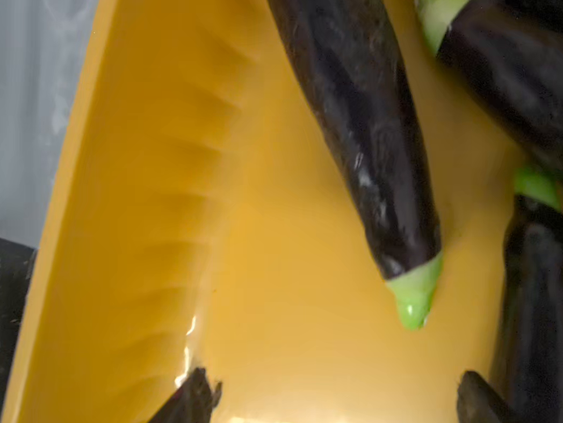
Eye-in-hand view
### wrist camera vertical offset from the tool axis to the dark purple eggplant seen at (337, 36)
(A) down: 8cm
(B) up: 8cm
B

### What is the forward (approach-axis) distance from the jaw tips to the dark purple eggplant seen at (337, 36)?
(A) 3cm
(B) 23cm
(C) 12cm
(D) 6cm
D

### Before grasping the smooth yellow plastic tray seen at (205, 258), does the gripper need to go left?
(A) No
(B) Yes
B

